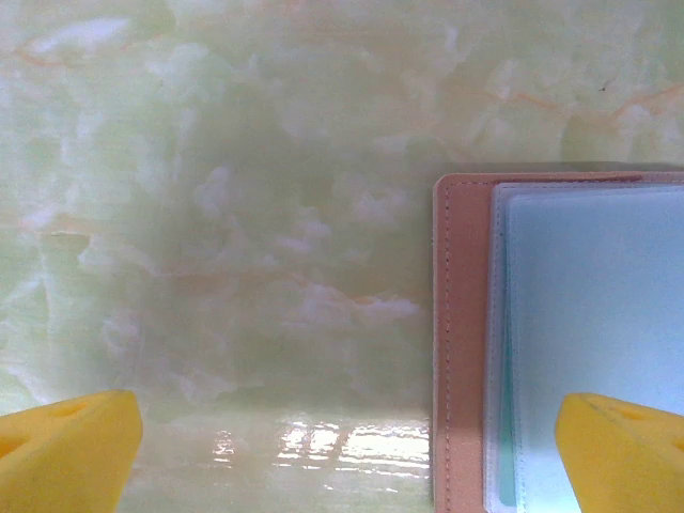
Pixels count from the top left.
Question: Please determine how far apart the spot at (188, 300) and the spot at (191, 309) are. Answer in mm. Roughly is fine.
Answer: 3 millimetres.

Question: Can you tell how far the spot at (191, 309) is from the camera? Answer in mm. Roughly is fine.
Answer: 129 millimetres.

Question: From the viewpoint of this shot, is the spot at (526, 212) under 50 millimetres away?
Answer: No.

